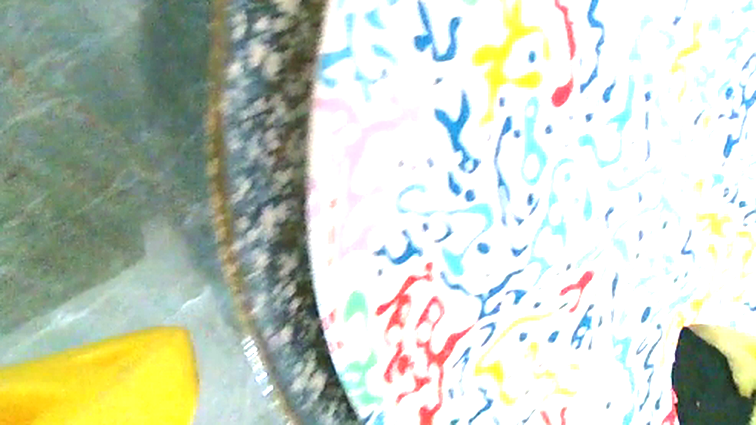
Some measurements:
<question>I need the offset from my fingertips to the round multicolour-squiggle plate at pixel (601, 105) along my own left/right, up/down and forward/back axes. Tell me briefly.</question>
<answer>Shift 1.6 inches right, 0.7 inches up and 2.4 inches forward.</answer>
